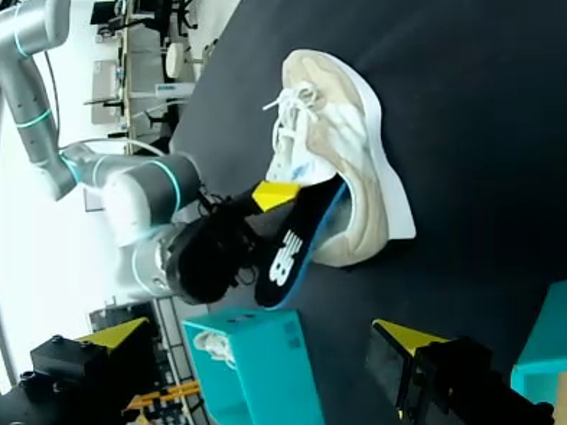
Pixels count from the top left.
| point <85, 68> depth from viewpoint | 3.2 metres |
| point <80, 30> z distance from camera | 3.2 metres |
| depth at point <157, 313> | 2.5 metres |
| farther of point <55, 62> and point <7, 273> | point <55, 62> |
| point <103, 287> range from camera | 2.7 metres |
